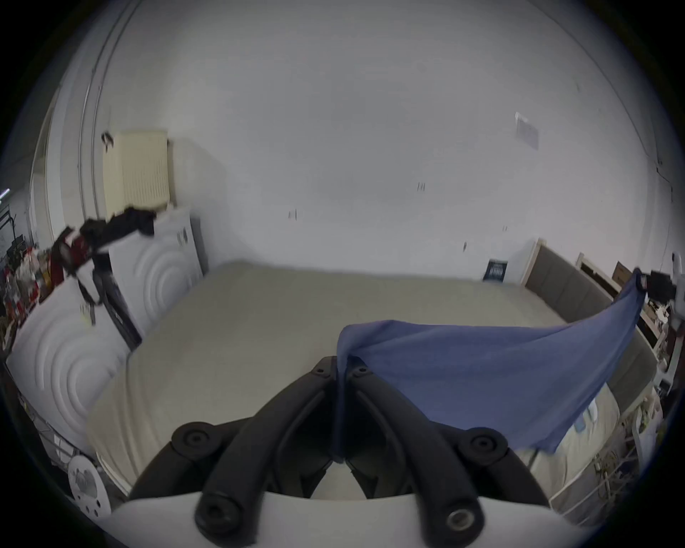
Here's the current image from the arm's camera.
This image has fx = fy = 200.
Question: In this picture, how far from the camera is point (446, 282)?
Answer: 101 cm

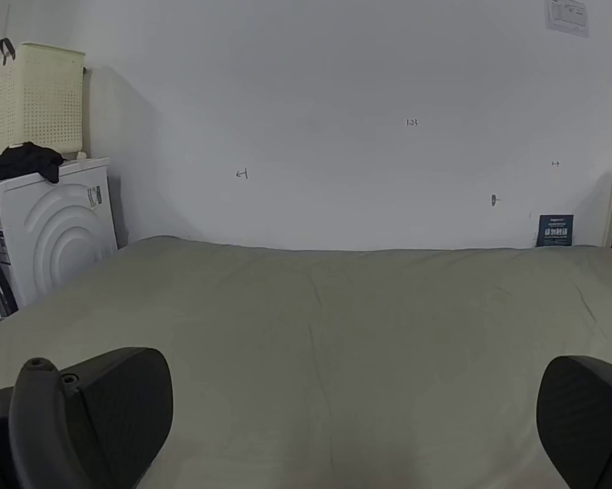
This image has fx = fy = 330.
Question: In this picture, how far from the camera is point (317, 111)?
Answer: 111 cm

